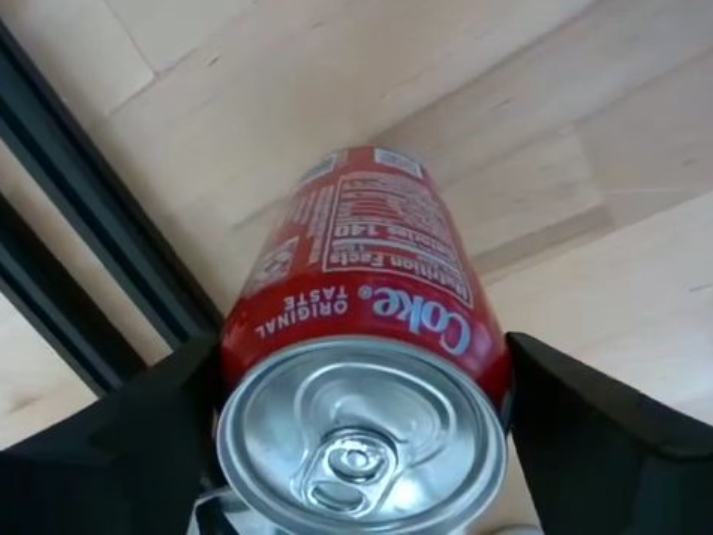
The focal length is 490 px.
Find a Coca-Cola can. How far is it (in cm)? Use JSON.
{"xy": [366, 369], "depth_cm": 7.9}
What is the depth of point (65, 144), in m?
0.19
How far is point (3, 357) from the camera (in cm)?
25.9
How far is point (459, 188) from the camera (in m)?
0.19
